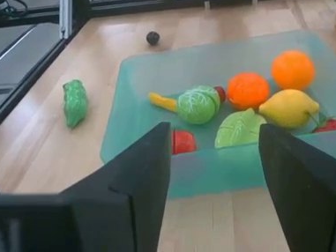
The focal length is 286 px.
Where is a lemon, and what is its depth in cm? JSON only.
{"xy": [289, 108], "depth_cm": 30.9}
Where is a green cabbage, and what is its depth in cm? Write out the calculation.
Location: (199, 106)
Edge pixels: (176, 105), (220, 105)
Size in the image = 220 − 176 = 44 px
Actual size ≈ 5.2 cm
Depth = focal length × actual size ÷ size in the image = 286 × 5.2 ÷ 44 = 33.8 cm
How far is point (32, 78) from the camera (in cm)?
50.0
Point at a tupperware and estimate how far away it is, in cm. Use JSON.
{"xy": [148, 77], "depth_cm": 39.5}
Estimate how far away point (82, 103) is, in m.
0.390
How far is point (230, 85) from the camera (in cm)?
36.1
